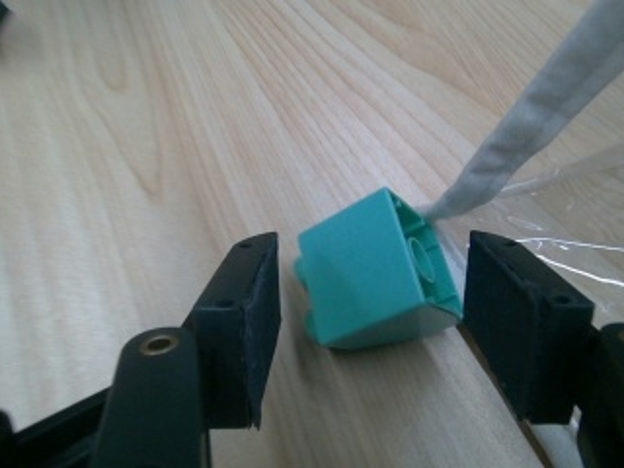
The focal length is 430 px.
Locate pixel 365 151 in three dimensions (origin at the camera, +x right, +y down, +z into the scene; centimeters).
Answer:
(1.9, -3.0, 15.1)

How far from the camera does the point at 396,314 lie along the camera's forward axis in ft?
0.31

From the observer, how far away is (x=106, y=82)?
0.509 ft

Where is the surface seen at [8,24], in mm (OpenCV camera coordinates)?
(-113, -78, 165)

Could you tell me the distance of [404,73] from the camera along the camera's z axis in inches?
6.84

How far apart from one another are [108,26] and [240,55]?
5.3 centimetres

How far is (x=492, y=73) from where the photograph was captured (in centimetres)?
17.9

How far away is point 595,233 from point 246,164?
0.404 feet

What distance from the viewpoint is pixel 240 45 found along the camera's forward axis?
172 mm

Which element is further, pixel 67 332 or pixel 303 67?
pixel 303 67

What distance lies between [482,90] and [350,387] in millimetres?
134

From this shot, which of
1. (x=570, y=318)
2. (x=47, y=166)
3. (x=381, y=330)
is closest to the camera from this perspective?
(x=570, y=318)

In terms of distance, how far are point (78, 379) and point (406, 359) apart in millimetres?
83

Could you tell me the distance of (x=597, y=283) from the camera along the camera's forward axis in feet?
0.43

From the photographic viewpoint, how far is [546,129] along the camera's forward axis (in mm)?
84

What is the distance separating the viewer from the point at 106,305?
11.6 centimetres

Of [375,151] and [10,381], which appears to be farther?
[375,151]

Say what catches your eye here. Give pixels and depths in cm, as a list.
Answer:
- teal toy block [379, 268]: 9.9 cm
